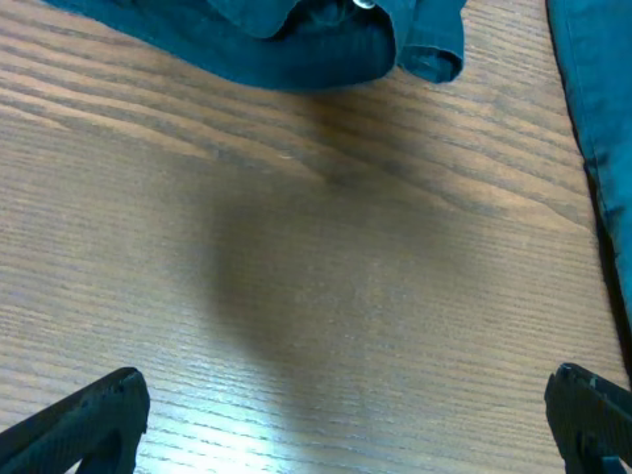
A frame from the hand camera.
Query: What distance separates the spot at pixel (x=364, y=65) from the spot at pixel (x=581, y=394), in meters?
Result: around 0.174 meters
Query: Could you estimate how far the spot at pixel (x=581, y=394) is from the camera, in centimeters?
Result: around 7.9 centimeters
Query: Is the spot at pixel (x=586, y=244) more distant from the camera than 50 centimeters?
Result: no
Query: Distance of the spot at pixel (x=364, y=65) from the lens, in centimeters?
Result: around 20.8 centimeters
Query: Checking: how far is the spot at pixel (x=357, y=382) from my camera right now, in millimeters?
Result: around 214 millimeters
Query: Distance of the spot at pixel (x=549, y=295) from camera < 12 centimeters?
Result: no
